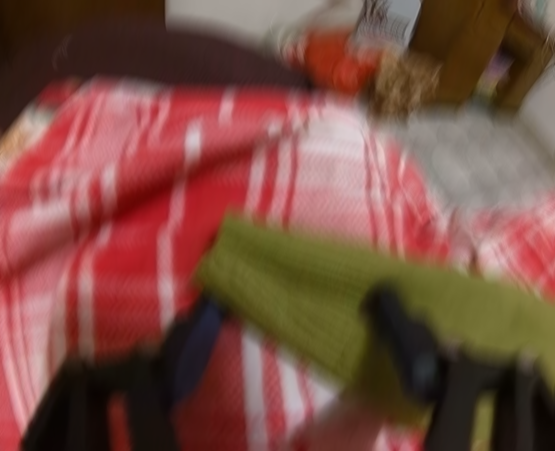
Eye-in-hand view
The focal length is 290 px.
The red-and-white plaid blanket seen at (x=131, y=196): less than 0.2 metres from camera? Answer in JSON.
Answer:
{"estimate": true}
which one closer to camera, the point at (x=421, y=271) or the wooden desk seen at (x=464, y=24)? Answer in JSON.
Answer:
{"estimate": "point at (x=421, y=271)"}
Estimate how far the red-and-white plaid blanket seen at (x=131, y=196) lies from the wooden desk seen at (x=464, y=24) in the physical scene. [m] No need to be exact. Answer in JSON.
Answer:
{"estimate_m": 1.35}
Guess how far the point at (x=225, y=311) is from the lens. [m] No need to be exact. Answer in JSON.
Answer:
{"estimate_m": 0.11}
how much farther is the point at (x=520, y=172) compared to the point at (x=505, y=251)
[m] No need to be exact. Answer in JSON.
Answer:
{"estimate_m": 0.96}
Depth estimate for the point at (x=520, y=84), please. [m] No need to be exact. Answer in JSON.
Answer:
{"estimate_m": 1.12}
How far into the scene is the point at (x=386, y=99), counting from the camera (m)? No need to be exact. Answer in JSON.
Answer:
{"estimate_m": 1.03}
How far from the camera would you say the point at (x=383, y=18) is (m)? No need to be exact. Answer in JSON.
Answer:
{"estimate_m": 1.07}
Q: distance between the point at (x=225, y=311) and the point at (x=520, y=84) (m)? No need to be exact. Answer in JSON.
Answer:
{"estimate_m": 2.04}
